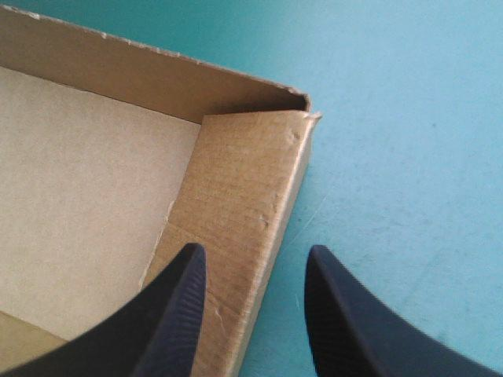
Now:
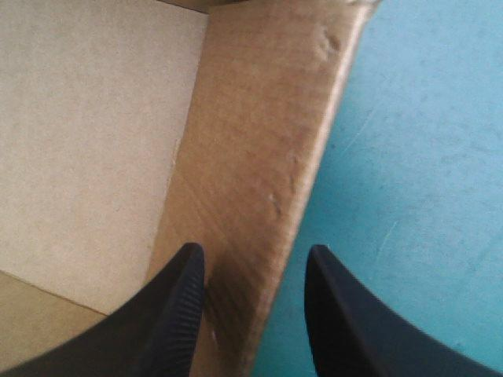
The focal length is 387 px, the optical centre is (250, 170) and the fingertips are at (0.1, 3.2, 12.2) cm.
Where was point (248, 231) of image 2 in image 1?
[244, 240]
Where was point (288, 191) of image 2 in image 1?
[272, 212]
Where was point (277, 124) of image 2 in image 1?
[264, 178]
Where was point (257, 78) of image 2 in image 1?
[248, 155]
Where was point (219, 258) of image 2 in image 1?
[220, 263]
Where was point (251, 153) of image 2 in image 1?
[245, 196]
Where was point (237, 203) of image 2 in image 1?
[234, 227]
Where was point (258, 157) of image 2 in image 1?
[250, 198]
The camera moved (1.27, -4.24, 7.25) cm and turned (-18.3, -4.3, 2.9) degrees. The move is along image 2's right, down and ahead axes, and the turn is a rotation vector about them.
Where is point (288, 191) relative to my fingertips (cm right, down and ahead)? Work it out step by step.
In image 1: (272, 212)
Lens distortion: small
Without the rotation = (272, 212) rotated by (18.3, 4.3, -2.9) degrees = (301, 85)
Parallax in y = 85 - 191 = -106 px
Pixels from centre = 85 - 170 = -85 px
Depth = (focal length · move down - pixels from centre · move ahead) / parallax = (387 · (-4.24) - (-85) · 7.25) / (-106) = (-1640.88 - (-616.25)) / (-106) = -1024.63 / (-106) = 9.7 cm
Right of the camera = (x - centre x) · depth / focal length = (288 - 250) · 9.7 / 387 = 1.0 cm
Down from the camera = (y - centre y) · depth / focal length = (191 - 170) · 9.7 / 387 = 0.5 cm
From the fingertips = (right, down, depth) - fingertips = (1.0, 0.5, 9.7) - (0.1, 3.2, 12.2) = (0.9, -2.7, -2.5) cm
Between the fingers? no
